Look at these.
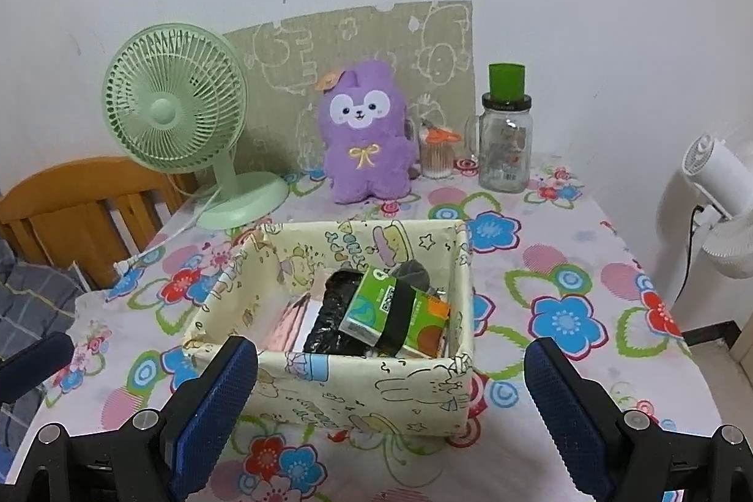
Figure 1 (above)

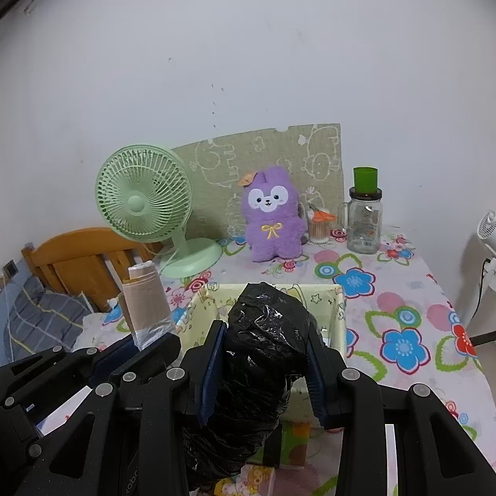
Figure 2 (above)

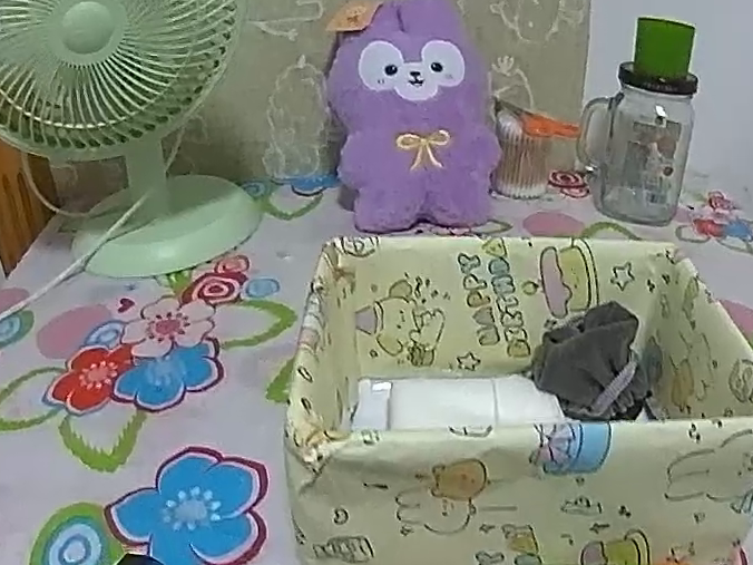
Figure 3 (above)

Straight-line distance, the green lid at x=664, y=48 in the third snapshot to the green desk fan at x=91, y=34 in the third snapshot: 450 mm.
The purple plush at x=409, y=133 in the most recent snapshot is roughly 127 mm across.
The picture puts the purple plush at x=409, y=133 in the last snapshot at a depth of 546 mm.
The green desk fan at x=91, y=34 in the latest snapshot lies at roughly 354 mm from the camera.
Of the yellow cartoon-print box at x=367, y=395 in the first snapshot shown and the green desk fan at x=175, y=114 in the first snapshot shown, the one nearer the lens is the yellow cartoon-print box.
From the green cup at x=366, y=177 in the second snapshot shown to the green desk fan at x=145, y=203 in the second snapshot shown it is 436 mm.
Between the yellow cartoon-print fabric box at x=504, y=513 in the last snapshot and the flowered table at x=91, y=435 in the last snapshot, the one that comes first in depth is the yellow cartoon-print fabric box.
